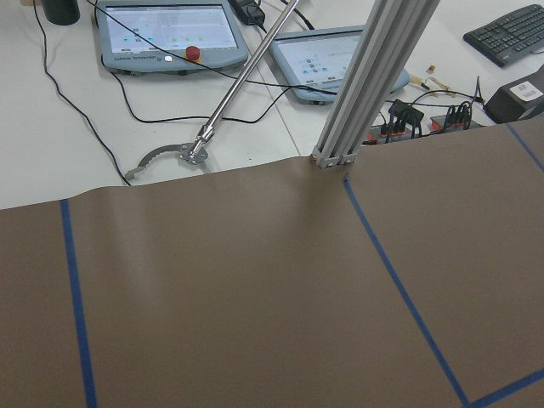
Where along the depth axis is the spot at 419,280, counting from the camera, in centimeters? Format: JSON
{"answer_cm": 55.1}

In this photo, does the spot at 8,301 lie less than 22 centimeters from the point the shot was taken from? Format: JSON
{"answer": false}

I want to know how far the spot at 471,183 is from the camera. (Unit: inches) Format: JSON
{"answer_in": 26.4}

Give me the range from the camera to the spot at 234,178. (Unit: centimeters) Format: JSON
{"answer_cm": 58.4}

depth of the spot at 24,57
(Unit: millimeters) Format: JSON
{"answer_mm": 779}

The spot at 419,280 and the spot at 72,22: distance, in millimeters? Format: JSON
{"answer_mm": 865}

